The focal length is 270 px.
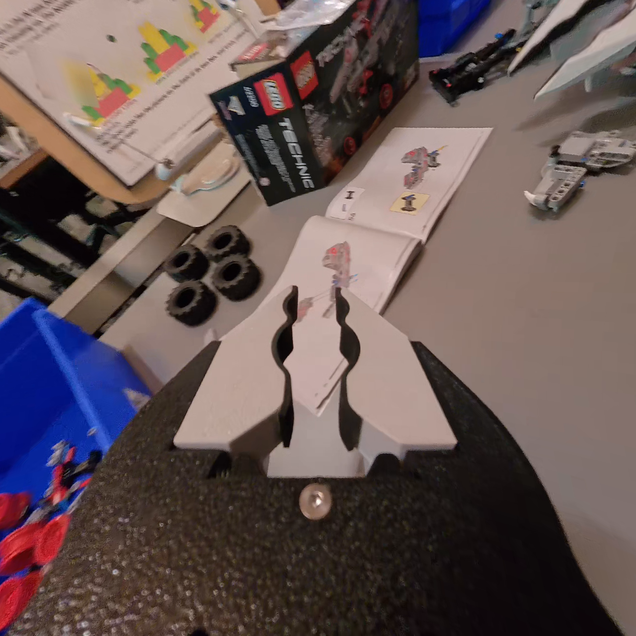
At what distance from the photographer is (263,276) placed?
0.33m

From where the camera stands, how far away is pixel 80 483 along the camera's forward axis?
0.859ft

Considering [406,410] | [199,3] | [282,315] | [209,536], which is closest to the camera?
[209,536]

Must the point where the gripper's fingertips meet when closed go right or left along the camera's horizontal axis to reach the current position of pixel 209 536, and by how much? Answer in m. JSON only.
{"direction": "left", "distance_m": 0.018}

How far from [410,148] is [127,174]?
346mm

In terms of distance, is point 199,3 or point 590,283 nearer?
point 590,283

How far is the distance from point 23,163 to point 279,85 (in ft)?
4.77

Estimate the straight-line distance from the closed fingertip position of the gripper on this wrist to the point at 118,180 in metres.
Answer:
0.30

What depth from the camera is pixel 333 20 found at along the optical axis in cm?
26.3

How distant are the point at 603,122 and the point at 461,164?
13.5cm

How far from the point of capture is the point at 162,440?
6.4 centimetres

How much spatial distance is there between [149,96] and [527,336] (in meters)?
0.45

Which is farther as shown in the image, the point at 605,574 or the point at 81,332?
the point at 81,332

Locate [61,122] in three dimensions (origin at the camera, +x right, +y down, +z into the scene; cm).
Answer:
(-26.1, -19.9, 27.1)

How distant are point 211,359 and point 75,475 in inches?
12.11

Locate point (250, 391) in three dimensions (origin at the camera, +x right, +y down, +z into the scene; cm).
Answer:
(-1.9, 2.1, 7.7)

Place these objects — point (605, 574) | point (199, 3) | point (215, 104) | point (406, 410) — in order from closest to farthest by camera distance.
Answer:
point (406, 410) < point (605, 574) < point (215, 104) < point (199, 3)

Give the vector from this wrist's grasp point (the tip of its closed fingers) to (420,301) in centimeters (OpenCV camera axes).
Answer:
(9.4, 0.0, 9.3)

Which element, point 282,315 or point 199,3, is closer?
point 282,315

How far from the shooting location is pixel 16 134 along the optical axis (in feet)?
3.50

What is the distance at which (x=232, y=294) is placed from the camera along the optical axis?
0.31 meters

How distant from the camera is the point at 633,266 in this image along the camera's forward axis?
204mm

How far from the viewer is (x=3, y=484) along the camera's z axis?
0.968 feet

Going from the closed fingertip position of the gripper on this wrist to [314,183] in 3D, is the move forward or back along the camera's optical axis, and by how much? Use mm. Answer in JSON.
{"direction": "forward", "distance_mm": 211}

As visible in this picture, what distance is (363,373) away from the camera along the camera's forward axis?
8.3 cm

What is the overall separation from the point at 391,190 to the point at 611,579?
13.63 inches

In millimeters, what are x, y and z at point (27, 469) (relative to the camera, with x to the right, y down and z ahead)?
(-320, 167, 294)
